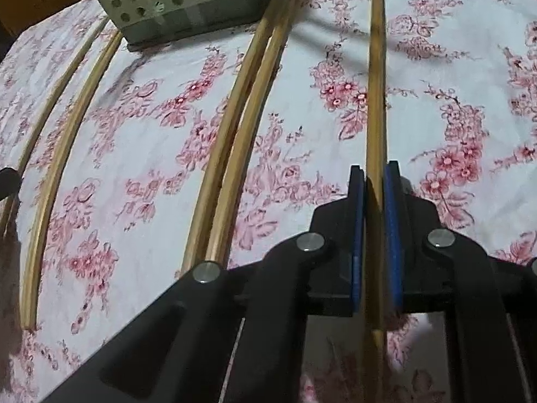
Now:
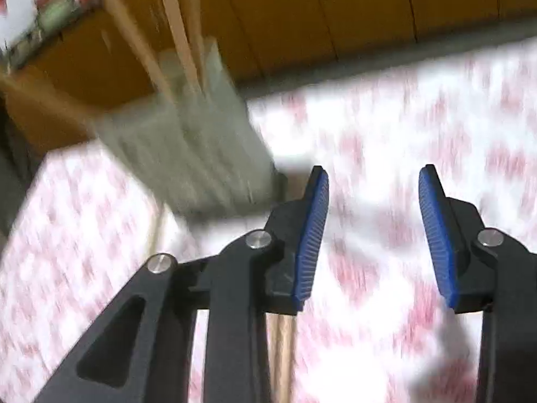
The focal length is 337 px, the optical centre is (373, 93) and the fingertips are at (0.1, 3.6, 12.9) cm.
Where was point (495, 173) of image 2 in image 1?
out of view
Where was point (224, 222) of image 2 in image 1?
[186, 40]
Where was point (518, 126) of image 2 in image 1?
out of view
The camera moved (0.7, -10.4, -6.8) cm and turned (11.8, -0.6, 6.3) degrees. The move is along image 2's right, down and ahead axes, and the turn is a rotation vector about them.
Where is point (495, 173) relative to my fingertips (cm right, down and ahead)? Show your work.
In image 1: out of view, so can't triangulate
Depth ≈ 27.9 cm
Right of the camera ≈ 10.8 cm
Down from the camera ≈ 7.0 cm
From the fingertips = (right, down, depth) - fingertips = (10.8, 7.0, 27.9) - (0.1, 3.6, 12.9) = (10.7, 3.4, 15.0) cm
Would closing now pinch that exact spot? no
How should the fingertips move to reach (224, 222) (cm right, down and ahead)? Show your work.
In image 1: (186, 40)
Lens distortion: too large to triangulate
Depth ≈ 29.0 cm
Right of the camera ≈ -14.6 cm
Down from the camera ≈ 12.6 cm
From the fingertips = (right, down, depth) - fingertips = (-14.6, 12.6, 29.0) - (0.1, 3.6, 12.9) = (-14.7, 9.0, 16.1) cm
Would closing now pinch that exact spot? no
